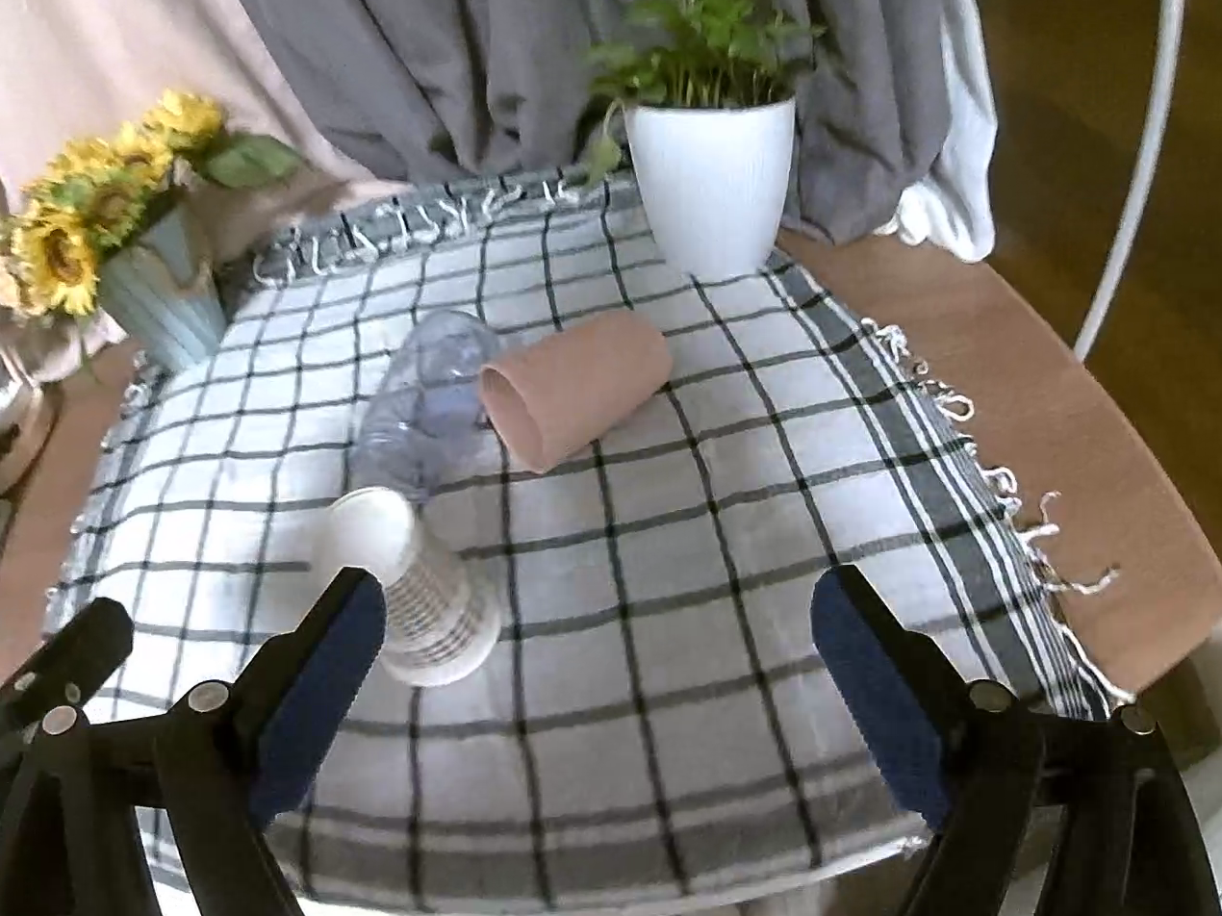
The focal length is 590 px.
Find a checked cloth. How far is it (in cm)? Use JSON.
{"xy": [655, 738], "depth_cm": 24.7}
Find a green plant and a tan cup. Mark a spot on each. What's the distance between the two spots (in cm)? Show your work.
Green plant: at (720, 48), depth: about 35.6 cm
Tan cup: at (553, 395), depth: about 33.3 cm
Offset in the image plane: about 27.2 cm
Depth offset = 35.6 - 33.3 = 2.3 cm
Total distance = sqrt(offset in the image plane^2 + depth offset^2) = sqrt(27.2^2 + 2.3^2) = 27.3 cm
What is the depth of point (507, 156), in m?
0.592
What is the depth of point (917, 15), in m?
0.356
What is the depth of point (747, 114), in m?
0.382
